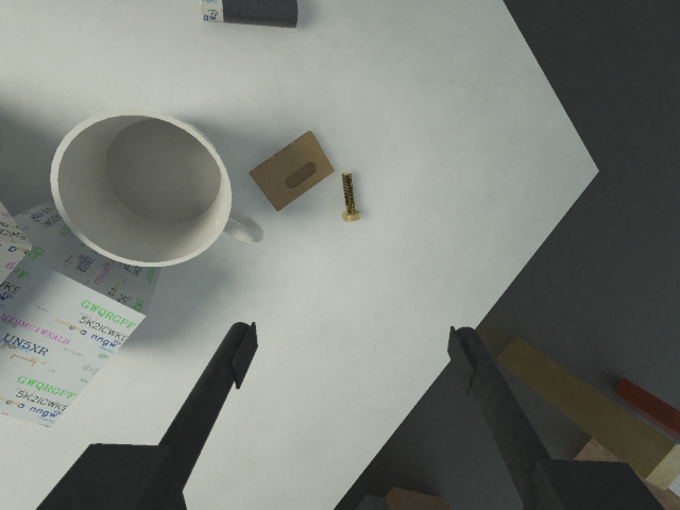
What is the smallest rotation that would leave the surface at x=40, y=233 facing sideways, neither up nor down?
0°
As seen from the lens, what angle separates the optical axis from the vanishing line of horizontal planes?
61°
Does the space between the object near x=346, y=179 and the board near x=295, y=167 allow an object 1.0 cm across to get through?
no
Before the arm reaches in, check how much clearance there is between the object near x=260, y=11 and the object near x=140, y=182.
7.3 cm
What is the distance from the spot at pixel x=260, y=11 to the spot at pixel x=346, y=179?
14.7 cm
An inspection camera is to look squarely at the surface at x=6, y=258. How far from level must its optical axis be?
46°
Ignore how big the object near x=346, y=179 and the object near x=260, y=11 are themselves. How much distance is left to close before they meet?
12.4 cm
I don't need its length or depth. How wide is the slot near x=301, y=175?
1.2 cm
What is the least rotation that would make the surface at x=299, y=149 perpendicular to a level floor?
89°
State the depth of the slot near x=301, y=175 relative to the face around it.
0.6 cm
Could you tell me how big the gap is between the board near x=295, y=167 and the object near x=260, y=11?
7.8 cm
